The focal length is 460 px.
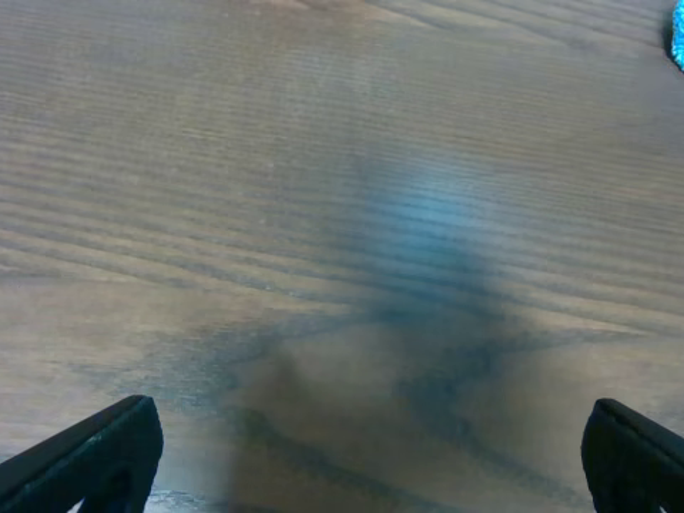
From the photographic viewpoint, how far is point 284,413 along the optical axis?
174 mm

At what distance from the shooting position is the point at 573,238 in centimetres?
21.5

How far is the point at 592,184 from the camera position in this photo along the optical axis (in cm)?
22.9

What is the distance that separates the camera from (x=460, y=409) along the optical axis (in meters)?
0.178

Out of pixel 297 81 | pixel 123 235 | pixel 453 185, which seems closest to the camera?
pixel 123 235

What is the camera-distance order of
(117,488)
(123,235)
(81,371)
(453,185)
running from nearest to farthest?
(117,488) < (81,371) < (123,235) < (453,185)

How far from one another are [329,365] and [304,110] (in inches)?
5.10

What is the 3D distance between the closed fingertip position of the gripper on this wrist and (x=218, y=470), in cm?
9.4

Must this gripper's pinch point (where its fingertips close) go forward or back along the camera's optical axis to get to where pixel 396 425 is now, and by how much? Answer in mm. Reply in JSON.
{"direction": "forward", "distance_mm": 79}

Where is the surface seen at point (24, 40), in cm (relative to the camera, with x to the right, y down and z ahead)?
(-16.2, -11.1, 24.4)

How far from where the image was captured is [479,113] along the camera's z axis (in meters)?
0.244

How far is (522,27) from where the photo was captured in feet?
0.909

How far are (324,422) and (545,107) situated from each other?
0.664ft

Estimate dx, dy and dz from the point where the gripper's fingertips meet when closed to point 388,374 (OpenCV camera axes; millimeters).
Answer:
(14, 13, 87)

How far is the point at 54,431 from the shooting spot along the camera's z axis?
16.7 cm

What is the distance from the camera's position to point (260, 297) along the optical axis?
0.633 ft

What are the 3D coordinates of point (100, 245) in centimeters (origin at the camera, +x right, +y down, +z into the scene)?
(-10.1, -0.4, 19.8)

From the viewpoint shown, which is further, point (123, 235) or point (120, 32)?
point (120, 32)

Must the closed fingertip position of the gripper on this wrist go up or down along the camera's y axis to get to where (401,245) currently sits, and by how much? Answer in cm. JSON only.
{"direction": "up", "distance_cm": 3.9}

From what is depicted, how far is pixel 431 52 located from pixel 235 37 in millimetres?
109

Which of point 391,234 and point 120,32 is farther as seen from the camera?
point 120,32

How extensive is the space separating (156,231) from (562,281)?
181 mm

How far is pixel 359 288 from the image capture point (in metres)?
0.197

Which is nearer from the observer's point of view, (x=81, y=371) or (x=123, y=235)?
(x=81, y=371)

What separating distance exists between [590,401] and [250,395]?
13.6 cm

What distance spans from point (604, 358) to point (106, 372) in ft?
0.658

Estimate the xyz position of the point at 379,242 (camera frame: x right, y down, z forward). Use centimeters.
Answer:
(1.7, -0.6, 20.7)
